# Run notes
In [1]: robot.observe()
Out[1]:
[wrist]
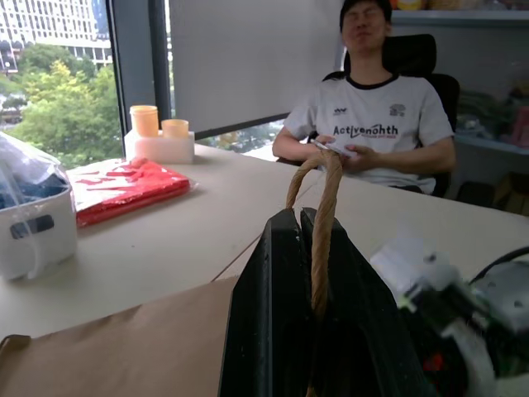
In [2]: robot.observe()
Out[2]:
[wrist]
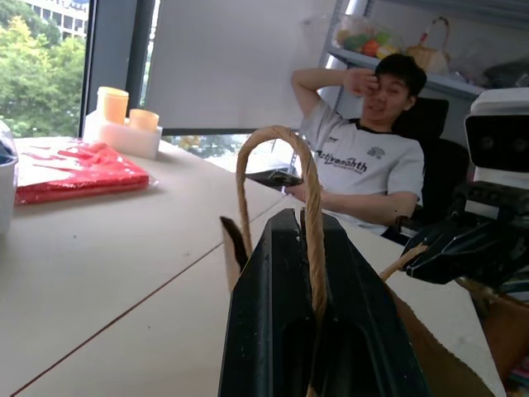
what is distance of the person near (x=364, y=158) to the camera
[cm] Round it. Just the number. 102
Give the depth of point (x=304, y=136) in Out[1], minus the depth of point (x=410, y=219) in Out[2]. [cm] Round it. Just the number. 19
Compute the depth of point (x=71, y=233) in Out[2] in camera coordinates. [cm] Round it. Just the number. 39
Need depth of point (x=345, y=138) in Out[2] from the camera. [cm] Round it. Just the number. 104
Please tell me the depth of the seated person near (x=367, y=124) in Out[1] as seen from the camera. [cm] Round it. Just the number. 100
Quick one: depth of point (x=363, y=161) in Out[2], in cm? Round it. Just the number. 102
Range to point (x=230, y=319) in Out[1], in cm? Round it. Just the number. 6
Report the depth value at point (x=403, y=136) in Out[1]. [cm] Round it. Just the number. 97
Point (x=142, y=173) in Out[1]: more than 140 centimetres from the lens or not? no
